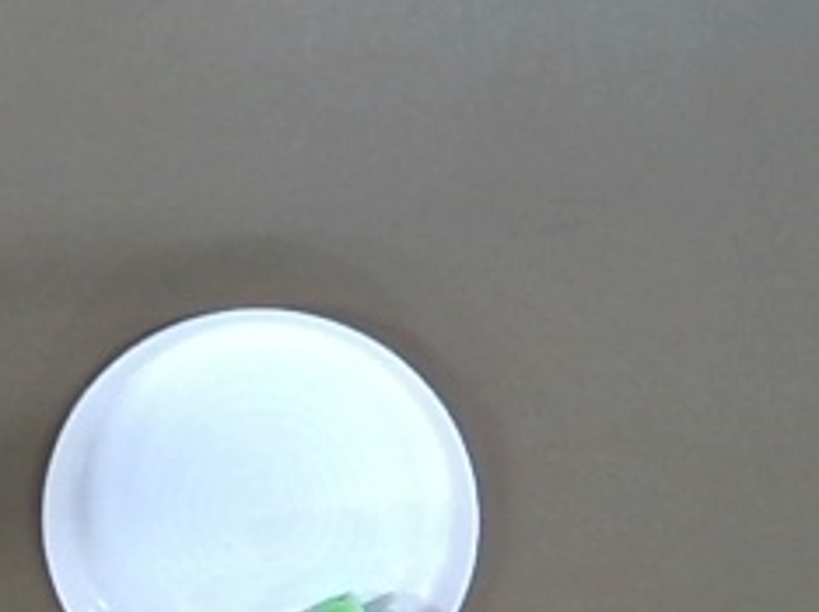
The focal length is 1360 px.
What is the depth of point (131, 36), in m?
0.57
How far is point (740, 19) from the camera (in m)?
0.56
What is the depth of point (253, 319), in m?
0.57
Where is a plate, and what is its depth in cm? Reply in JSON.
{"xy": [260, 466], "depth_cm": 58.5}
